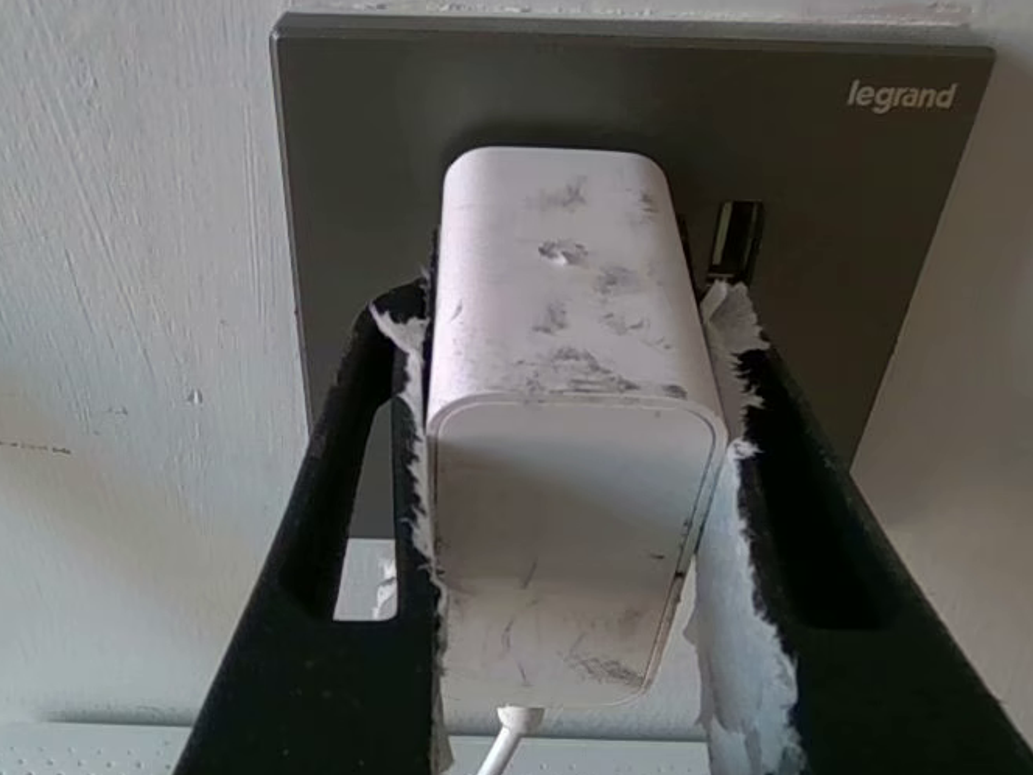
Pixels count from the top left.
The depth of the dark grey wall socket at (626, 98) is 13 cm.
End to end, the adapter at (557, 411) spans about 7 cm.
The adapter at (557, 411) measures 3 cm across.
The adapter at (557, 411) lies at roughly 10 cm from the camera.
